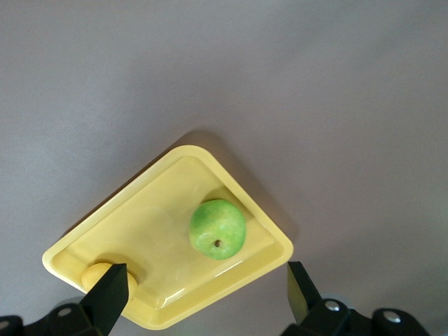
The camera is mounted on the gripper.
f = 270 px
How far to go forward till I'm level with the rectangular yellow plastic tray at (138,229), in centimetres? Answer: 26.4
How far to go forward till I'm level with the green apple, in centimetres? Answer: 18.8
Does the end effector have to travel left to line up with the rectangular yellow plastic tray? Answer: yes
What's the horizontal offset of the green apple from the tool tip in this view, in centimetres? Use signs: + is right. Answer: 0.4
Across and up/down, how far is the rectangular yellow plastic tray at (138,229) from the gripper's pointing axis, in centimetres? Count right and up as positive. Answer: (-12.6, -6.7)
